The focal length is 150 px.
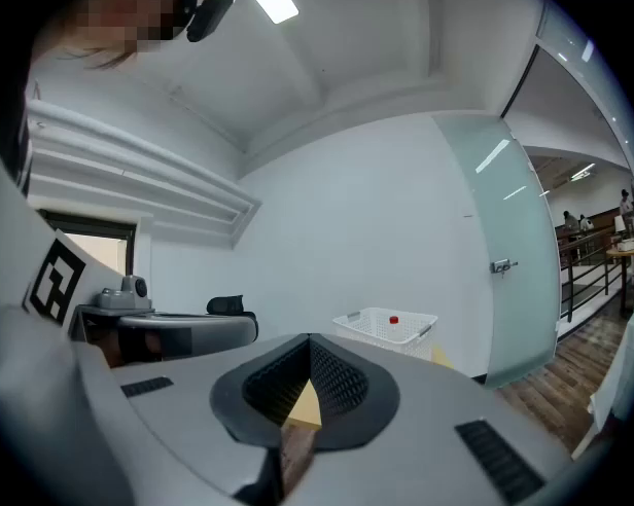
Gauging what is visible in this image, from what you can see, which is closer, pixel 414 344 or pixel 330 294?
pixel 414 344

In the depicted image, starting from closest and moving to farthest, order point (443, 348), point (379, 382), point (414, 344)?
1. point (379, 382)
2. point (414, 344)
3. point (443, 348)

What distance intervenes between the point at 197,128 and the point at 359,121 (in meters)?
1.94

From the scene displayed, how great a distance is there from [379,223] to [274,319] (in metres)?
1.32

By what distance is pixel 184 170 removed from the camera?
0.88 meters

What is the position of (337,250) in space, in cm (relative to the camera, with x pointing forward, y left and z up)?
(129.8, -16.8, 2.1)

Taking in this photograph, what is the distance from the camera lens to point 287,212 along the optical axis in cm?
150.5

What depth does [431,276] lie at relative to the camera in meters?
1.02

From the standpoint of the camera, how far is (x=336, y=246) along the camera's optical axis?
1.30m

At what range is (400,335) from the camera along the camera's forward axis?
525 mm

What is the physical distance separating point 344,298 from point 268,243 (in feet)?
3.03

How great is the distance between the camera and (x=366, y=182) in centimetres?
125.3

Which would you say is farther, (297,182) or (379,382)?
(297,182)

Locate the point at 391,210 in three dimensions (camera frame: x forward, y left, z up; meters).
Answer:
(1.168, -0.598, 0.342)

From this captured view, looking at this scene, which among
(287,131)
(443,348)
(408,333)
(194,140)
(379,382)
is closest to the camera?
(379,382)

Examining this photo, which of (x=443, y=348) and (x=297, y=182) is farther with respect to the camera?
(x=297, y=182)

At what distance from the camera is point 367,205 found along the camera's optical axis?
123.7 centimetres

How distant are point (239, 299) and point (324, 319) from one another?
2.424 ft

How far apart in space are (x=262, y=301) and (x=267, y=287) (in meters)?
0.17

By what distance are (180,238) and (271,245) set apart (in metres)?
0.90

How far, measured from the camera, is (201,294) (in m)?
1.28

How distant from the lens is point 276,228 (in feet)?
5.04

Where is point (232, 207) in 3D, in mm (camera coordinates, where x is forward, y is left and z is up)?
(1565, 938, 514)
